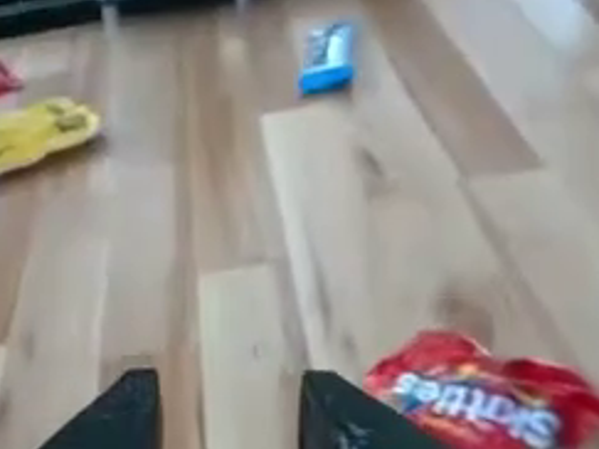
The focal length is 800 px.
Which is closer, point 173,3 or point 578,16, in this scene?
point 578,16

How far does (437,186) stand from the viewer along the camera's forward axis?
41.6 cm

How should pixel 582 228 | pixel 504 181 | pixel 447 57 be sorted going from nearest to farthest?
1. pixel 582 228
2. pixel 504 181
3. pixel 447 57

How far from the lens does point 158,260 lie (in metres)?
0.39

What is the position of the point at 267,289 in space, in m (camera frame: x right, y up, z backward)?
(-0.015, -0.030, -0.362)

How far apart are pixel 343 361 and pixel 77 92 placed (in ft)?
1.05

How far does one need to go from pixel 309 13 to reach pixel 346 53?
0.315ft

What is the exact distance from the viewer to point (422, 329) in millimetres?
335

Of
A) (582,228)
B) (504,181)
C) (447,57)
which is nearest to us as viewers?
(582,228)

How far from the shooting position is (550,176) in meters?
0.41

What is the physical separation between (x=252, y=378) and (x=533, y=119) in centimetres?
23.1

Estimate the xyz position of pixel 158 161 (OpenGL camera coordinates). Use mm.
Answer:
(-82, 36, -460)

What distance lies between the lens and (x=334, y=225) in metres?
0.40

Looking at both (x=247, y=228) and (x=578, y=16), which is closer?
(x=247, y=228)

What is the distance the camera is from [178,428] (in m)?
0.30

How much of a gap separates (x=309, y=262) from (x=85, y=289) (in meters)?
0.11

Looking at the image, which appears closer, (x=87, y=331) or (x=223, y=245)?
(x=87, y=331)

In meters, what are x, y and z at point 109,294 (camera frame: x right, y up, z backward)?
(-0.090, -0.033, -0.367)

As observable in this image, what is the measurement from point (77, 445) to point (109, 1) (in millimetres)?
600

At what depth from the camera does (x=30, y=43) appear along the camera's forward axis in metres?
0.63

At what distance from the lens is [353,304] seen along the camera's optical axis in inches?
13.79

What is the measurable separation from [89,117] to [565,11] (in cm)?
31.9

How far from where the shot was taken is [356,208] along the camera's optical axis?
40.6 centimetres
